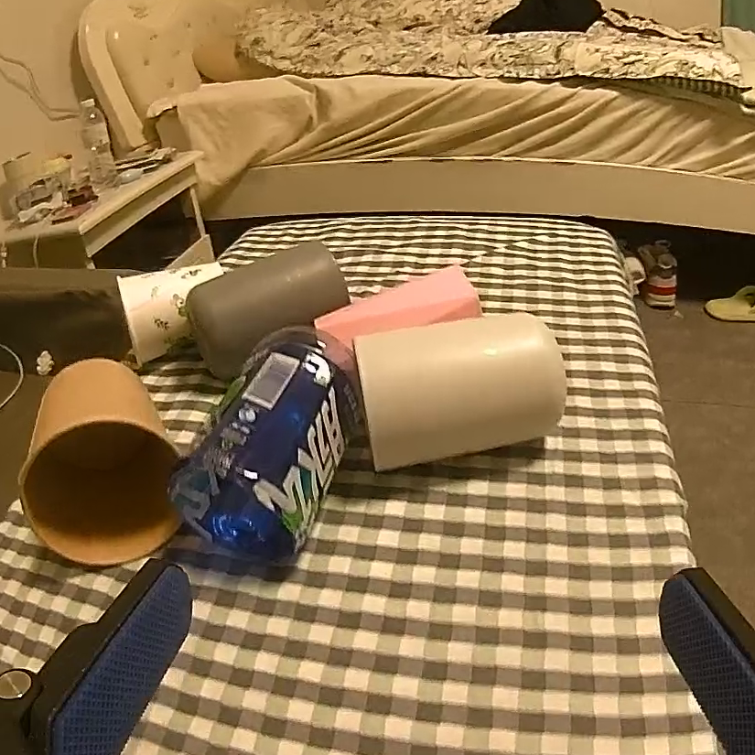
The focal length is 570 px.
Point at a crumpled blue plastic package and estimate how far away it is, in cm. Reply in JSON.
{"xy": [269, 458], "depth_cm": 23.6}
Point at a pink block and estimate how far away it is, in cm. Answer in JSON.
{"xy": [402, 311], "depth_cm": 32.3}
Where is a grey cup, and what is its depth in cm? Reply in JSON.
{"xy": [264, 307], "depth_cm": 34.9}
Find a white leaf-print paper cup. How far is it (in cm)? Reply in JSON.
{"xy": [159, 316], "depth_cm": 36.6}
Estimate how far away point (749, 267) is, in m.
1.489
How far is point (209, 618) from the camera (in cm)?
23.3
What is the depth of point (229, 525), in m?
0.238
